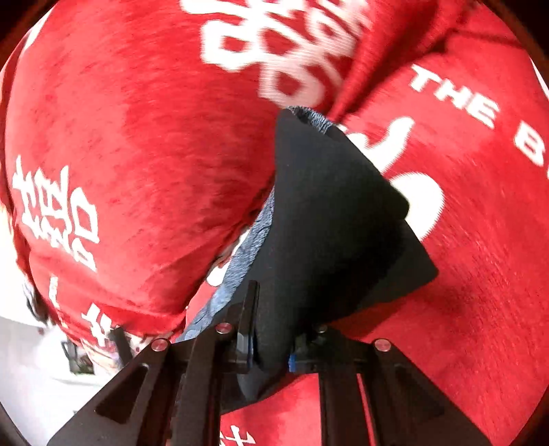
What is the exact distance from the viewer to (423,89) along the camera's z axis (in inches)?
4.92

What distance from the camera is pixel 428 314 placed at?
10.7cm

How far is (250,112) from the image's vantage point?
174mm

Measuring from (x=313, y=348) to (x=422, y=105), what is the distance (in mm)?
212

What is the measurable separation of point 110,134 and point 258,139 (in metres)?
0.165

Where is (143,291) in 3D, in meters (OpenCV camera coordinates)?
(-0.241, 0.109, 0.337)

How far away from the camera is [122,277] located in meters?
0.308

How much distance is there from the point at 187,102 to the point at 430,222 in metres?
0.224

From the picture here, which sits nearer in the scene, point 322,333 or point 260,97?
point 322,333

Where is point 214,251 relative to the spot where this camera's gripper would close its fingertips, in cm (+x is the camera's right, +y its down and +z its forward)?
(-8.8, -1.0, 19.0)

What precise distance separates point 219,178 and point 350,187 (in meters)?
0.173

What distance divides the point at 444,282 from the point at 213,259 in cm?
31.9

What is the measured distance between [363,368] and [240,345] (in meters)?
0.051

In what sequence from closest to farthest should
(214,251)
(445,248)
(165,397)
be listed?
(165,397) → (445,248) → (214,251)

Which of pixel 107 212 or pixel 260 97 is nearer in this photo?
pixel 260 97

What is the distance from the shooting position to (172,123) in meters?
0.165

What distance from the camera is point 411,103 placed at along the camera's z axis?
0.447 feet

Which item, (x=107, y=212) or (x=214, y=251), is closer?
(x=107, y=212)

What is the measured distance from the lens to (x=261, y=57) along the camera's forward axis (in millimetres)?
134

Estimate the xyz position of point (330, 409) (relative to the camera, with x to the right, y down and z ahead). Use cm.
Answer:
(1.7, 4.9, 4.2)

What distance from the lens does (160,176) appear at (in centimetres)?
19.9

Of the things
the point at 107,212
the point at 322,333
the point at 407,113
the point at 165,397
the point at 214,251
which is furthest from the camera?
the point at 214,251

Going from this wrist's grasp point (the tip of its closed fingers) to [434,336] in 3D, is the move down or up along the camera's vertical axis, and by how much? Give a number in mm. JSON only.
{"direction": "down", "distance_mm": 33}

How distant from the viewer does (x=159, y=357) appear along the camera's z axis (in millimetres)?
59

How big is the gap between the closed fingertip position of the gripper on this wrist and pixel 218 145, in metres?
0.148

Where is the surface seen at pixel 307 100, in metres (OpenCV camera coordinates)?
(0.038, -0.134, 0.179)

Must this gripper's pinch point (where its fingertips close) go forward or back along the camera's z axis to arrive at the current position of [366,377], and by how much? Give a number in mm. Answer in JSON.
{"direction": "back", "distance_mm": 68}
